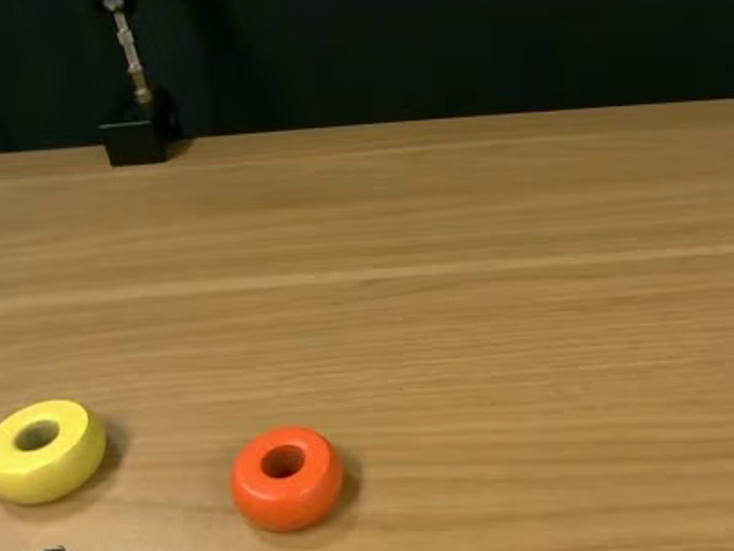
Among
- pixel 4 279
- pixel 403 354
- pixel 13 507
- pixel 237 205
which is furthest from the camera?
pixel 237 205

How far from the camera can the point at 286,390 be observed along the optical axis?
342 millimetres

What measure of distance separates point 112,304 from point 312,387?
151 mm

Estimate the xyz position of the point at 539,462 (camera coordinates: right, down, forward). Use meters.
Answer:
(0.071, 0.077, 0.285)

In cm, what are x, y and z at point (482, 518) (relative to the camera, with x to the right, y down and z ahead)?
(4.4, 9.4, 26.5)

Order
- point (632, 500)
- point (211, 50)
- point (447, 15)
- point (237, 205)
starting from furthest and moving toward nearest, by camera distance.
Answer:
point (211, 50), point (447, 15), point (237, 205), point (632, 500)

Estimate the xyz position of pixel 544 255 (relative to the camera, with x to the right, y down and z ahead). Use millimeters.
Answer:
(105, -12, 417)

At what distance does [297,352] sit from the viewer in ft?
1.203

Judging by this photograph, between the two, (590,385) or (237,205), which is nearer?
(590,385)

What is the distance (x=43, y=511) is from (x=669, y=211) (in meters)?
0.383

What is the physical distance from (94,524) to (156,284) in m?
0.178

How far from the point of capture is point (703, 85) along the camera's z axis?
652mm

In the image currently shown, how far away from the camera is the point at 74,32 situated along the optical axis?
711mm

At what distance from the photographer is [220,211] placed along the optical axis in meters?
0.510

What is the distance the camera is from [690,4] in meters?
0.620

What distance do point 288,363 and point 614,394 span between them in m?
0.159

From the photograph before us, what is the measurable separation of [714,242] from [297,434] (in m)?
0.275

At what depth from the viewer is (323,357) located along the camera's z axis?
1.180 ft

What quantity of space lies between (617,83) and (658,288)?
1.152ft

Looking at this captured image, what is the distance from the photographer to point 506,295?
1.268ft

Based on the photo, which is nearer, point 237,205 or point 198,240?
point 198,240

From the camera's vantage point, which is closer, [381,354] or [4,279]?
[381,354]

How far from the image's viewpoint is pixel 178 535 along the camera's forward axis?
0.277m
